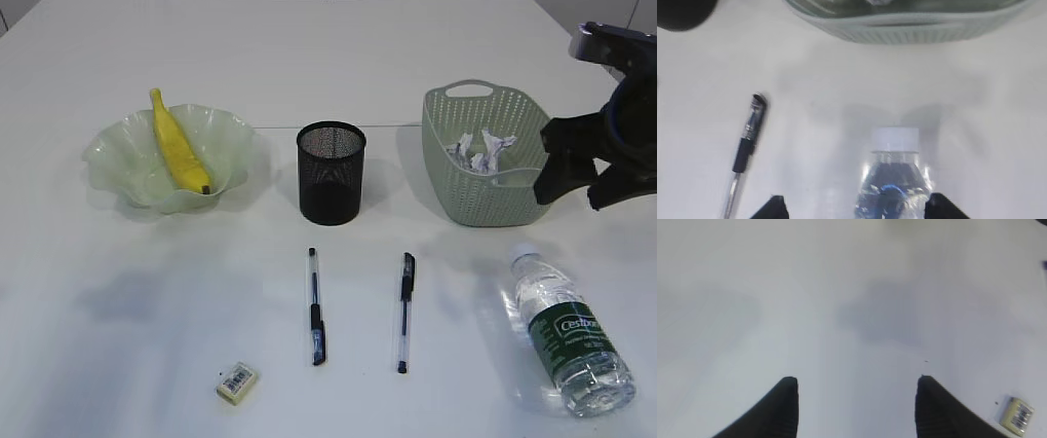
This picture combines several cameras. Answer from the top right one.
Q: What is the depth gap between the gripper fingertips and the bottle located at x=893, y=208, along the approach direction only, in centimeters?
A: About 7.0 centimeters, forward only.
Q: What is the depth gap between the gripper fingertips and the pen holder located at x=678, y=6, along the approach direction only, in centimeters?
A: About 18.8 centimeters, forward only.
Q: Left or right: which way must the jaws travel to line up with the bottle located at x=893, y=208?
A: right
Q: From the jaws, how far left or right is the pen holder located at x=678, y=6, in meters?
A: 0.138 meters to the left, more or less.
